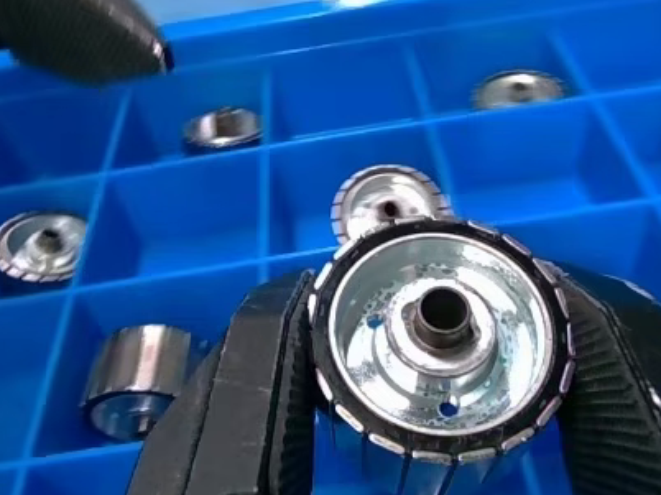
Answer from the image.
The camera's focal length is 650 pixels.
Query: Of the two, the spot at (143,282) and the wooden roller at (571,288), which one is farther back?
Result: I can't find the wooden roller in this picture.
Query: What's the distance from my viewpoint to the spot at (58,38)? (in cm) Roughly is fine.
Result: 13cm
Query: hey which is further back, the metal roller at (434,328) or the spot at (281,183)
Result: the spot at (281,183)
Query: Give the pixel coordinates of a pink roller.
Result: I don't see a pink roller.
